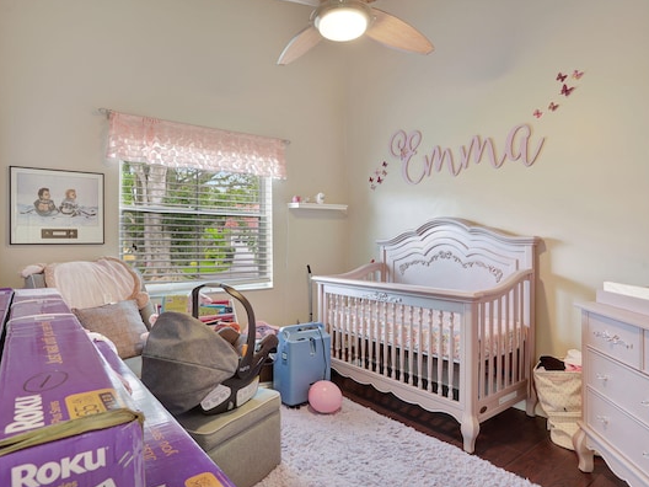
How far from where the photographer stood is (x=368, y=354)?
2.62 m

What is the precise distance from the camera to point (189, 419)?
147cm

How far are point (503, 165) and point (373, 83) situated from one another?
5.26 feet

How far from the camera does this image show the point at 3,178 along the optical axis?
2.32m

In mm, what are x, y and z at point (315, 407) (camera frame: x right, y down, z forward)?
(-61, 1021, 2327)

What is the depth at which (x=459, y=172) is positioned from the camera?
2.91 metres

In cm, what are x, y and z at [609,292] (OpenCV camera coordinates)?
(121, 21, 167)

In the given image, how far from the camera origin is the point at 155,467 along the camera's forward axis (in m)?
0.50

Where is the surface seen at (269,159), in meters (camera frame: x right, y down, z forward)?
(-0.50, -0.75, 3.39)

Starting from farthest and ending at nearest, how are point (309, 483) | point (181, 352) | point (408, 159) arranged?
point (408, 159) → point (309, 483) → point (181, 352)

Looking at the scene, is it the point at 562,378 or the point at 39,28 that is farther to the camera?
the point at 39,28

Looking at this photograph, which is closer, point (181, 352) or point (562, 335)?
point (181, 352)

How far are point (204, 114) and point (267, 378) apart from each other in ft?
7.07

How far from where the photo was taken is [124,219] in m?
2.80

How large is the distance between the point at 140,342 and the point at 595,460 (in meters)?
2.49

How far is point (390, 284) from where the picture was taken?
236 centimetres

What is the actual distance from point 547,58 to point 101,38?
3015mm

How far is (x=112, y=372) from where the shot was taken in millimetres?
495

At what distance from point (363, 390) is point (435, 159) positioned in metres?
1.88

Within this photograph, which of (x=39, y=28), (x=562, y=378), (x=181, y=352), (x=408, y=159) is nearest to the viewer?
(x=181, y=352)

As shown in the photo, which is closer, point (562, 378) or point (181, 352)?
point (181, 352)

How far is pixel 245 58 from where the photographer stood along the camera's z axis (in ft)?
10.9

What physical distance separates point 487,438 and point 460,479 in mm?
494
